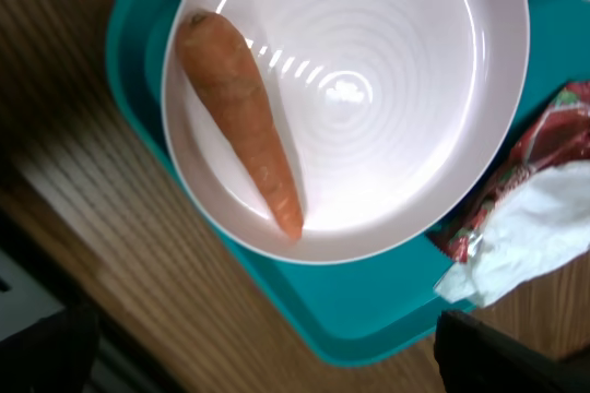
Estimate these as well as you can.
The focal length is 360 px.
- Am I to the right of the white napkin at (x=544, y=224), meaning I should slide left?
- no
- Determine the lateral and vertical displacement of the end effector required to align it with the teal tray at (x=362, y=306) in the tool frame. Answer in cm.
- 7.2 cm right / 12.2 cm down
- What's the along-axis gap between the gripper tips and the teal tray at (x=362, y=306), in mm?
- 136 mm
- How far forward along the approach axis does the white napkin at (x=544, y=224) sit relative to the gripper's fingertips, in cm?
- 12.2 cm
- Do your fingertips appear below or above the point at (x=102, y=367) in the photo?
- above
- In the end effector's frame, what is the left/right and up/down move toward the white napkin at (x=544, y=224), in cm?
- 17.5 cm right / 4.1 cm down
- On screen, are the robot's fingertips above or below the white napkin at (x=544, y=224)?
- below
